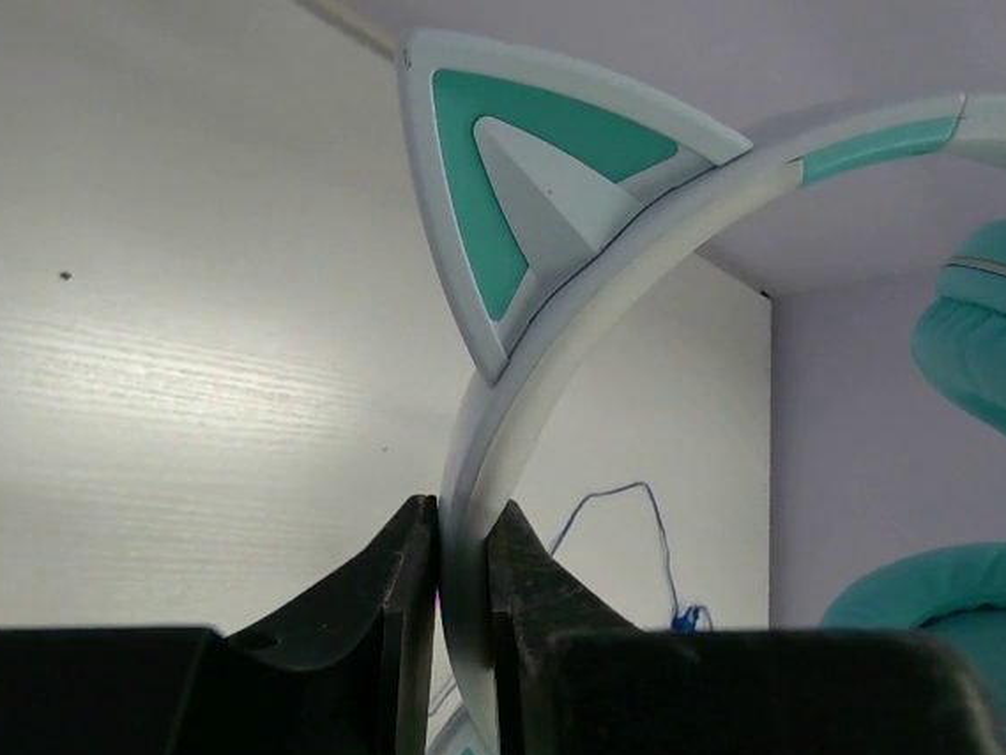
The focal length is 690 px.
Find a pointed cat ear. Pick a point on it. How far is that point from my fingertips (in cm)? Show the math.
Where the fingertips would meet: pixel (462, 509), depth ≈ 14.9 cm
Pointed cat ear: pixel (541, 151), depth ≈ 10.2 cm
Ahead = object depth − fingertip depth = 10.2 − 14.9 = -4.7 cm
Right of the fingertips ≈ 1.4 cm
Down from the fingertips ≈ -5.8 cm
Distance = √(ahead² + right² + down²) = √((-4.7)² + 1.4² + (-5.8)²) = 7.6 cm
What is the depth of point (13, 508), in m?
0.313
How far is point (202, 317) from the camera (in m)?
0.379
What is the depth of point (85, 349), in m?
0.337
